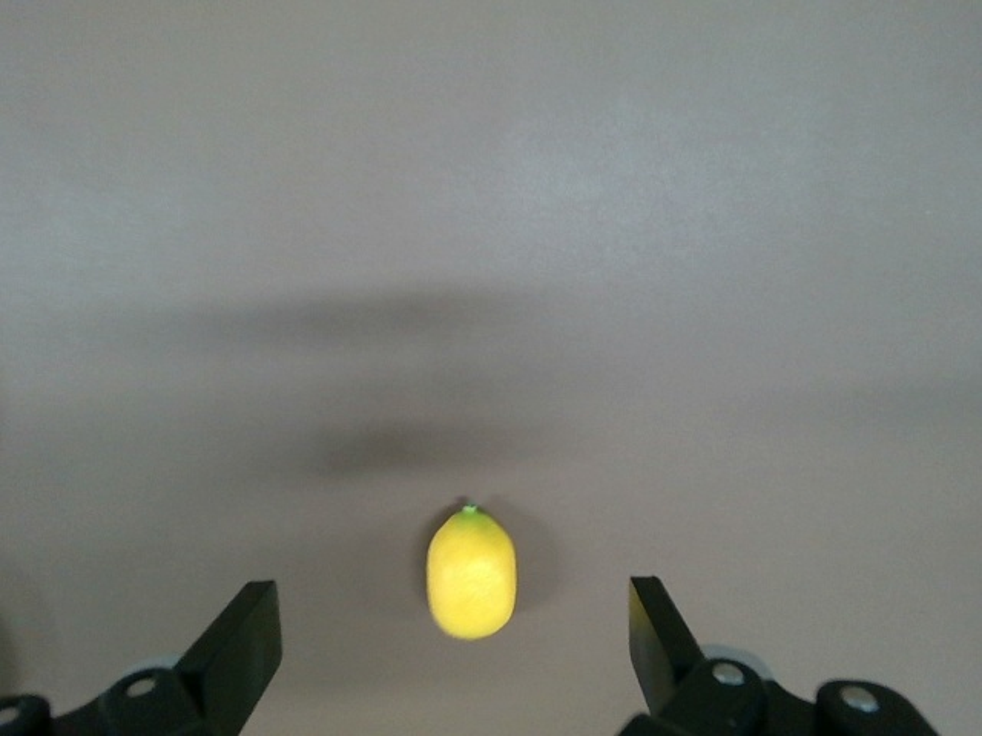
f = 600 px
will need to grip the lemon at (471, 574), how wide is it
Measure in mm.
around 59 millimetres
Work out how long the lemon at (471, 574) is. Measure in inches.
around 3.4 inches
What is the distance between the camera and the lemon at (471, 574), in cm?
around 38.0 centimetres
